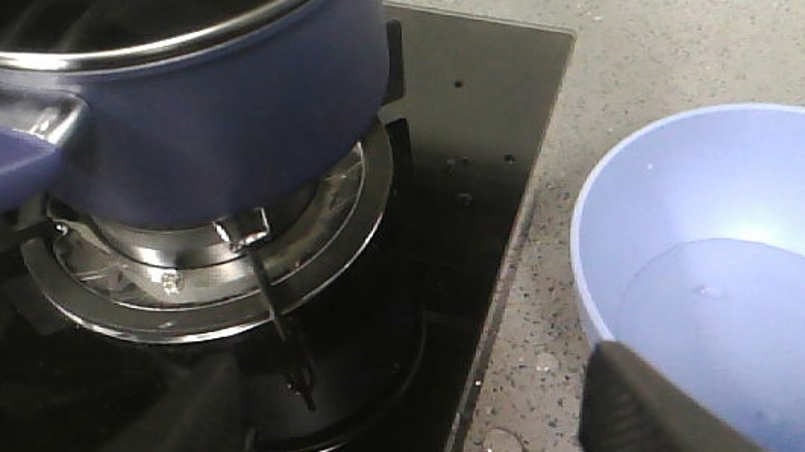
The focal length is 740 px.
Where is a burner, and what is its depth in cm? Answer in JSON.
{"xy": [135, 284], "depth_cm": 32.1}
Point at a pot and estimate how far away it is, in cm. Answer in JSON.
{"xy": [162, 29], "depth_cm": 20.8}
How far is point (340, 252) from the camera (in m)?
0.33
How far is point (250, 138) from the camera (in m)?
0.24
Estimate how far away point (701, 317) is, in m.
0.30
